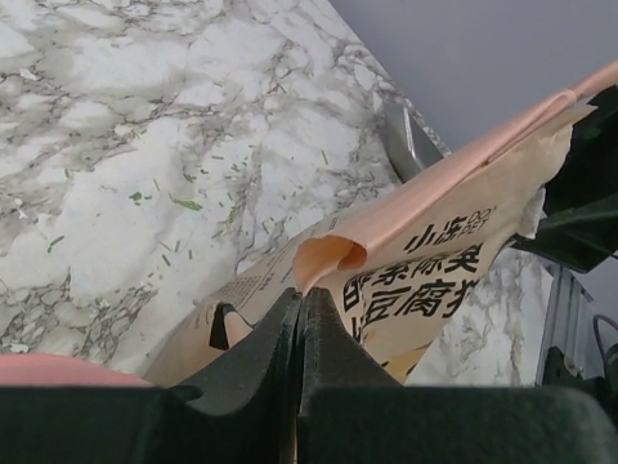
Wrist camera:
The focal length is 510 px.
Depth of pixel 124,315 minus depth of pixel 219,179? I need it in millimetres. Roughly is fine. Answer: -111
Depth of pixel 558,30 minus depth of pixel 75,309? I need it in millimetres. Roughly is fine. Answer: 355
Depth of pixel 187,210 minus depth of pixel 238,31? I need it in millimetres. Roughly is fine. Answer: -168
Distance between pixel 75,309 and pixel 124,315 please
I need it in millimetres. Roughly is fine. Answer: 30
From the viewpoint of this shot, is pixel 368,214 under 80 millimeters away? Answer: nope
